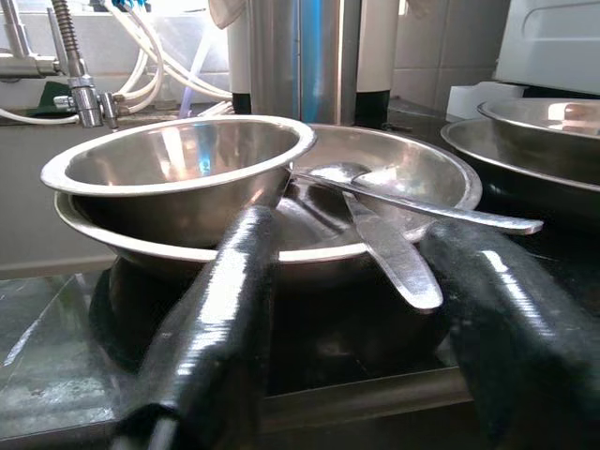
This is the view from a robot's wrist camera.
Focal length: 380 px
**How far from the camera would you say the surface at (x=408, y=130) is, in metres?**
approx. 0.407 metres

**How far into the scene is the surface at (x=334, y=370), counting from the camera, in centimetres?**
approx. 11.4 centimetres

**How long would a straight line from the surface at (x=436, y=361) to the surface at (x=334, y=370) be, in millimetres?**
approx. 32 millimetres

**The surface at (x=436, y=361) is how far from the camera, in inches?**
approx. 4.6 inches

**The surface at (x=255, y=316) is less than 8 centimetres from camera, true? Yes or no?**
yes

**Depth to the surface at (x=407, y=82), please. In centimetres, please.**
approx. 64.4 centimetres

